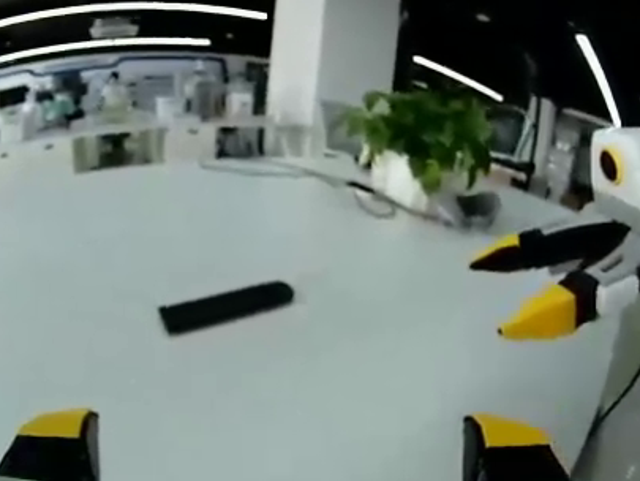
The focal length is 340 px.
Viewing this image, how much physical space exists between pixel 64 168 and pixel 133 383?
8.256 ft

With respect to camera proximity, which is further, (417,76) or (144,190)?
(417,76)

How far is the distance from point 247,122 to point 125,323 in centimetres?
302.4

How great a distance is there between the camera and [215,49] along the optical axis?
432.4 cm

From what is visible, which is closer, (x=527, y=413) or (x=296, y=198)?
(x=527, y=413)

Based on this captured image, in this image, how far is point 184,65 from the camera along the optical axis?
161.41 inches

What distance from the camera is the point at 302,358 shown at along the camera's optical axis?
0.299 meters

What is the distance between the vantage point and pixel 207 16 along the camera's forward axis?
13.211 feet

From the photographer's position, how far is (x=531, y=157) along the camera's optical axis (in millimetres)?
1696

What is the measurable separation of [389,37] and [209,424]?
377.1cm

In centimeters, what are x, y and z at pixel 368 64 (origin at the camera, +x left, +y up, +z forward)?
(-54.0, 180.0, 309.8)

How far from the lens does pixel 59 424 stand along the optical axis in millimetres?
65

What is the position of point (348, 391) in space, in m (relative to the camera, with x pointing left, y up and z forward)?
(-0.027, -0.129, 0.268)

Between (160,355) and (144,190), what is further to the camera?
(144,190)

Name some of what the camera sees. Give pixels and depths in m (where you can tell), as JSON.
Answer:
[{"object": "black remote control", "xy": [226, 307], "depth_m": 0.341}, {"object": "big white table", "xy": [78, 253], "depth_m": 0.408}, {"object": "potted green plant", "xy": [413, 127], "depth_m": 0.706}, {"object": "cable", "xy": [299, 166]}]

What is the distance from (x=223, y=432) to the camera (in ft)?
0.691

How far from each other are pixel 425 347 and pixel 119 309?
13.22 inches

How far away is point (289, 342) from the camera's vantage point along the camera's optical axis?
1.039 ft
